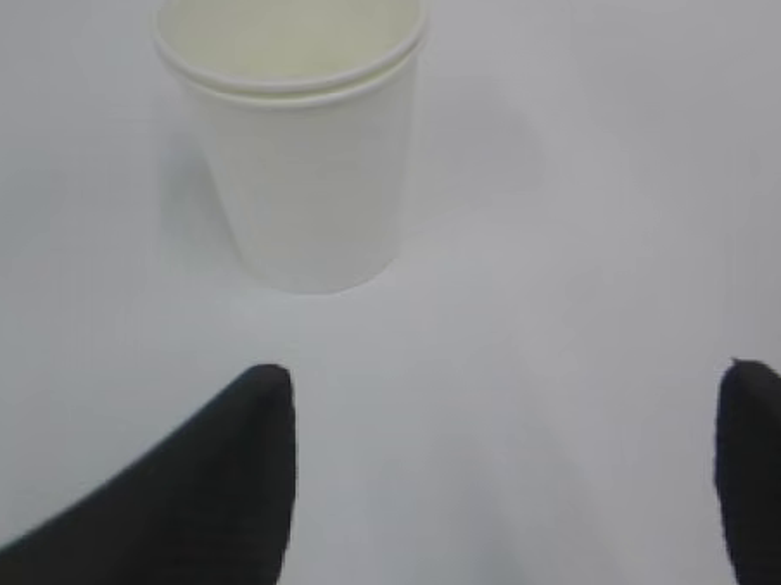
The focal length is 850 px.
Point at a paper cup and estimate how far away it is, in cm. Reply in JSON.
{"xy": [291, 45], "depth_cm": 25.1}
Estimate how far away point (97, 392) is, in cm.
22.8
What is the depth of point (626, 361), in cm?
24.4
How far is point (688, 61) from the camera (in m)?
0.364
